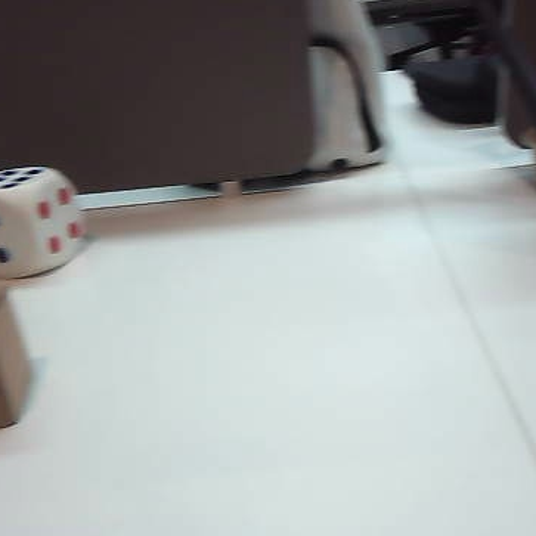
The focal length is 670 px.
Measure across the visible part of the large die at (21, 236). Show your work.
Actual size ~ 10.0 cm
Edge pixels: (9, 170), (29, 273)
Size in pixels = sqrt((29 - 9)**2 + (273 - 170)**2) = 105 px
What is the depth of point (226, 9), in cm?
66.3
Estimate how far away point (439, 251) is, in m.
0.571
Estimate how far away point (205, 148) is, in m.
0.733
